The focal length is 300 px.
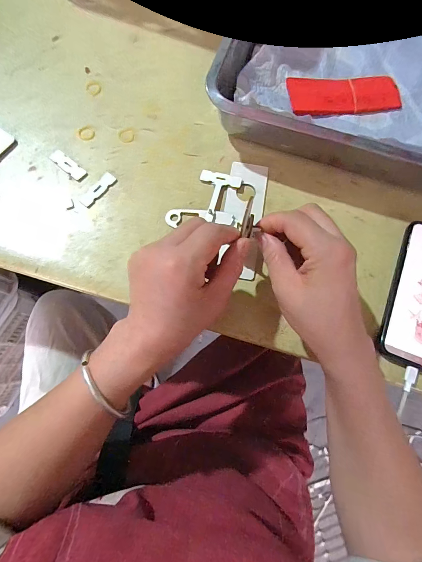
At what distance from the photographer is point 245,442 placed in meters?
0.432

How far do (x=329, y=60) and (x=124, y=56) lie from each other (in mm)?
281

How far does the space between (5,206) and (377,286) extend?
0.434 m

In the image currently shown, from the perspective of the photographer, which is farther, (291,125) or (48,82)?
(48,82)

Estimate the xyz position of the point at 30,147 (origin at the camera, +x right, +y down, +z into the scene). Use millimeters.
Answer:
(-222, -165, 369)

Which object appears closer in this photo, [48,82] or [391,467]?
[391,467]

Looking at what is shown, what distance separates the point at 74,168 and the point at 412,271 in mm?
409

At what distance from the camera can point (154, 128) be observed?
0.383 m

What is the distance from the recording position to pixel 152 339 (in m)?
0.243

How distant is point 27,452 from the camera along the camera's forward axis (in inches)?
9.74

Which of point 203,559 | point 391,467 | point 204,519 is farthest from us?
point 204,519

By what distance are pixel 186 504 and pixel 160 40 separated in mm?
574

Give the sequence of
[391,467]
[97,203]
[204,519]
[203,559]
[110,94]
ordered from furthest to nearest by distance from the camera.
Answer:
[110,94]
[97,203]
[204,519]
[391,467]
[203,559]

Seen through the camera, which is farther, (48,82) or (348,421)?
(48,82)

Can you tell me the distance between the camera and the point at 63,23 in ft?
1.423

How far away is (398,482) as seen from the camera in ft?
0.814

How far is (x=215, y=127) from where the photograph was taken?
381 mm

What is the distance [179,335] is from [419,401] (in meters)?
1.124

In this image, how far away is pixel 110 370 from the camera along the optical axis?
0.251 metres

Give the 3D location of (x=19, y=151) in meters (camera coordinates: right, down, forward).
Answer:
(-0.236, -0.159, 0.369)

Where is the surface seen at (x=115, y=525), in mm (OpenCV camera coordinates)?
(-70, 182, 222)

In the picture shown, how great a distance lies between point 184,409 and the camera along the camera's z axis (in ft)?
1.467

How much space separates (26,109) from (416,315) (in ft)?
1.734
